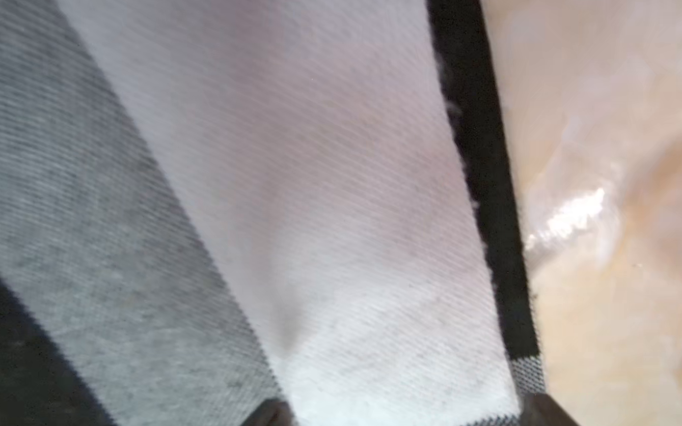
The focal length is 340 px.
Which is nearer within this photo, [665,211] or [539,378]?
[665,211]

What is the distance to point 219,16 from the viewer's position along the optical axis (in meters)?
0.09

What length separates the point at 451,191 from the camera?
0.329 ft

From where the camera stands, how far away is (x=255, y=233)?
11.2cm

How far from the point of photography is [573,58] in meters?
0.09

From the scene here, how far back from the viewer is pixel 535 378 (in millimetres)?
118

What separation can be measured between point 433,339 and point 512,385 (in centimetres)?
3.5

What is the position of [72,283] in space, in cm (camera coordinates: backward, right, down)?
(-12.3, -8.3, 2.2)

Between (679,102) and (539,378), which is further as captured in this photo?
(539,378)

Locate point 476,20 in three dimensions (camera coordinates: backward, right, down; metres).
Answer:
(-0.088, 0.036, -0.047)

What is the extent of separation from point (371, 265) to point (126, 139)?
7.5 cm

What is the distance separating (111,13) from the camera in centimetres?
9.3

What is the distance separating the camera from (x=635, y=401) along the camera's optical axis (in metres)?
0.12

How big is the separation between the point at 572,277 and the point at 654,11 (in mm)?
74

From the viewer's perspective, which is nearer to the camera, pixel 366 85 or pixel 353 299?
pixel 366 85

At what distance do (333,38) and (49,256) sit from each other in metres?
0.10

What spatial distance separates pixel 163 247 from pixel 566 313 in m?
0.14

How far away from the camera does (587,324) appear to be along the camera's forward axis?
110mm

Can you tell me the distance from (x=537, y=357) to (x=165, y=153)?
13.7 centimetres

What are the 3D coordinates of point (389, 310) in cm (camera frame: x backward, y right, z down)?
(-11.4, 1.7, 3.1)

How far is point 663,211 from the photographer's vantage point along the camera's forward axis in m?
0.09
